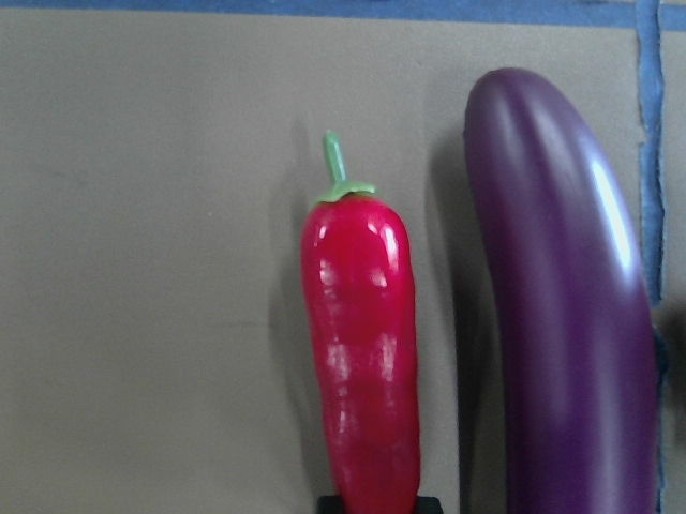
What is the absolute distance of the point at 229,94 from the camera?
0.173m

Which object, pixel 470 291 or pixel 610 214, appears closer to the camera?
pixel 610 214

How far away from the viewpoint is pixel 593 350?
13.6 centimetres

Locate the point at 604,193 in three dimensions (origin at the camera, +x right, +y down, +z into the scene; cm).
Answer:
(7.4, -1.9, 14.1)

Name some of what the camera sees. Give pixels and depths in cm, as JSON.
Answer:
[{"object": "chili", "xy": [359, 353], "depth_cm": 14.3}]

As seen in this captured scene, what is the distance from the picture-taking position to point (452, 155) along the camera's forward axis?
0.173 meters

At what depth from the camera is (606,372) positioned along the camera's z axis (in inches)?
5.32

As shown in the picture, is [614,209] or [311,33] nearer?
[614,209]

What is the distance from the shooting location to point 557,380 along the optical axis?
5.42 inches

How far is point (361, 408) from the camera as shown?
0.144m

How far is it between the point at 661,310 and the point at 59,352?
20.5 centimetres

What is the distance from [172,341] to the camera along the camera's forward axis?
0.168 m

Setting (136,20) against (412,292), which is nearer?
(412,292)

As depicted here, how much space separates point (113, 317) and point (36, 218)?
0.140 feet

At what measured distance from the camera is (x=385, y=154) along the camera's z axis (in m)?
0.173

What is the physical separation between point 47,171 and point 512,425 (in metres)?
0.172

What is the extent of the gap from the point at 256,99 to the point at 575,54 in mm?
114

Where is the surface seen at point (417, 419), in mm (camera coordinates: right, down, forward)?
(22, 48, 151)
